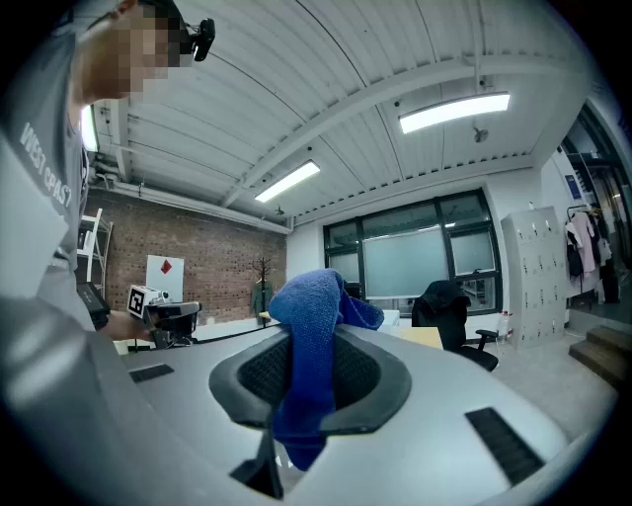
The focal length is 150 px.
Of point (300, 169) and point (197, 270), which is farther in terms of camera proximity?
point (197, 270)

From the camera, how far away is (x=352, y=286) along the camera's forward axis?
3328 millimetres

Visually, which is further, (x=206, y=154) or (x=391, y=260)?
(x=391, y=260)

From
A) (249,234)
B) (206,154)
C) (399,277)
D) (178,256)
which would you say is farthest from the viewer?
(249,234)

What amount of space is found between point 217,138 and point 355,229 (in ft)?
10.617

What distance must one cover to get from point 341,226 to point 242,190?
2.523 m

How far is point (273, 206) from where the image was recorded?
136.59 inches

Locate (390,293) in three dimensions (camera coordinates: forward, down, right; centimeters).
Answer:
(288.1, 87.2, 163.9)

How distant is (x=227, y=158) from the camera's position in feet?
6.046

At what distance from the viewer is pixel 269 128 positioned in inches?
57.87

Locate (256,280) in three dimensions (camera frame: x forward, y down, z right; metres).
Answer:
(3.506, 0.702, -1.376)

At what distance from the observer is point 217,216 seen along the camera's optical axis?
9.701 feet

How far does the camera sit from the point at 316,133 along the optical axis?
1.382 metres

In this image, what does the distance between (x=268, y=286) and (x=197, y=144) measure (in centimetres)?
304.4

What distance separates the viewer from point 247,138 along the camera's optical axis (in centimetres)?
156.9

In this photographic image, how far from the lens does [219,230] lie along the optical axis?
297.2 cm

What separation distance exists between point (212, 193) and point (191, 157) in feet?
3.538
